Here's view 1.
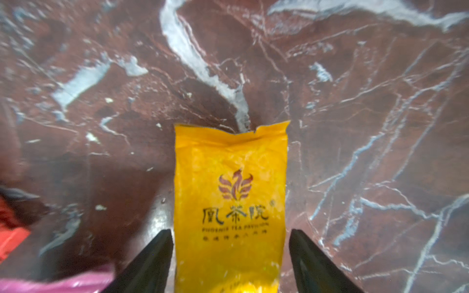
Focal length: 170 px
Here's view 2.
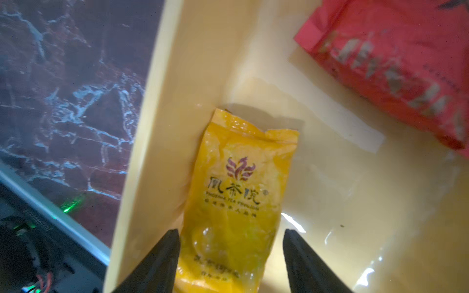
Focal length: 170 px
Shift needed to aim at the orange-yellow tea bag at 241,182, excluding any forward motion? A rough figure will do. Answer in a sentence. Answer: Translate 1 centimetre to the right and 3 centimetres up.
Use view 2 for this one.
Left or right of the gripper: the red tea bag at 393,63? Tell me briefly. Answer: right
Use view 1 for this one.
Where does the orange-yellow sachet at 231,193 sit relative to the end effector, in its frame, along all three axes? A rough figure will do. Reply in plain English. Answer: To get to the orange-yellow sachet at 231,193: 0 centimetres to the left, 4 centimetres up and 1 centimetre back.
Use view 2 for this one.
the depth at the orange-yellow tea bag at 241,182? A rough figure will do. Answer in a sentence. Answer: The depth is 9 centimetres.
